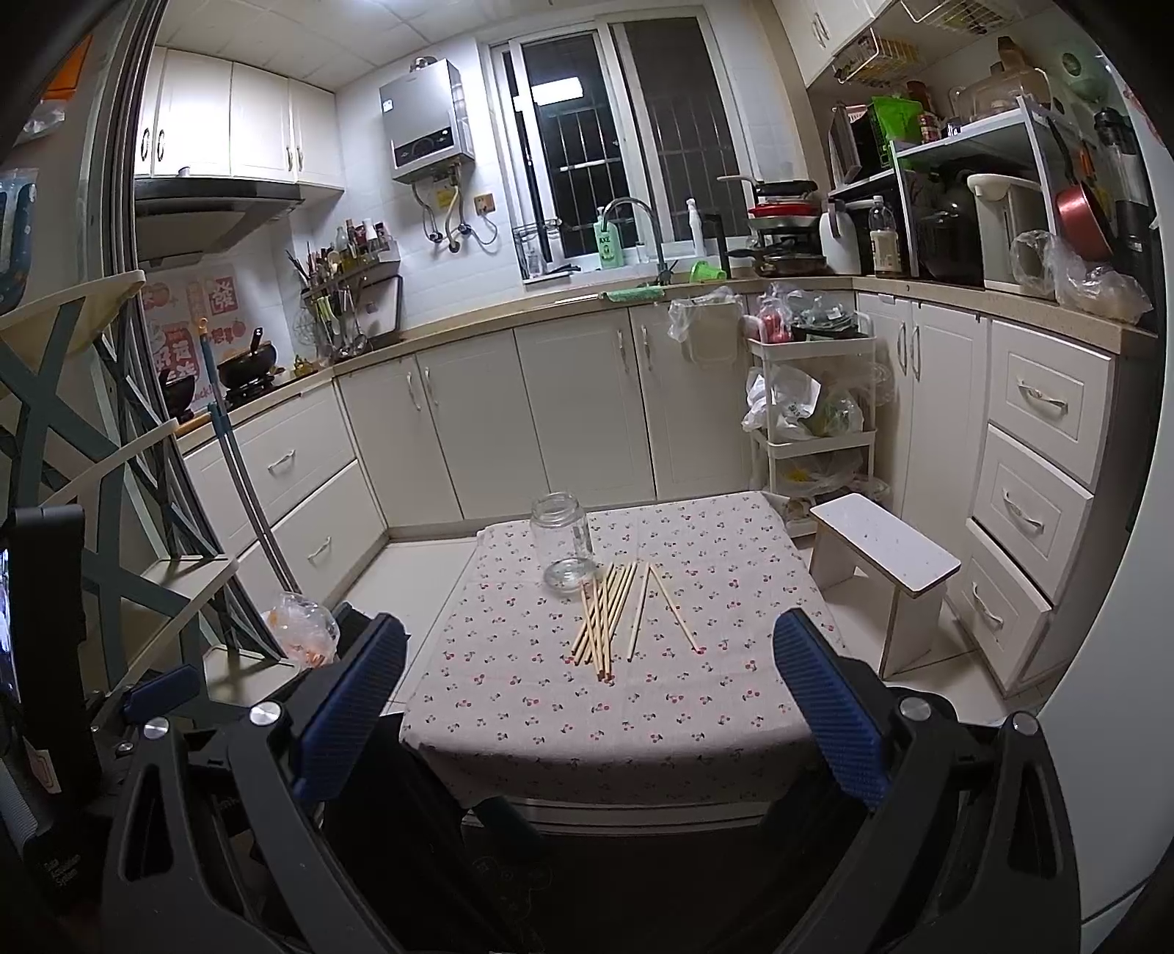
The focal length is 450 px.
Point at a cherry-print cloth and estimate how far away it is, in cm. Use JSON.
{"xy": [503, 713], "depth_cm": 45.9}
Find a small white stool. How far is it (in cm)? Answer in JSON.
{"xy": [853, 531], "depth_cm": 88.6}
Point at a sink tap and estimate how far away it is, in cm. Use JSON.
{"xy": [662, 269], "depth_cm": 152.4}
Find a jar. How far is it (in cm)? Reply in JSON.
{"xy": [560, 531], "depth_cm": 63.4}
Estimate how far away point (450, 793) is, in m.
0.456
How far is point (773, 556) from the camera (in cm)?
61.7
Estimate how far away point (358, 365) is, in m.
1.500
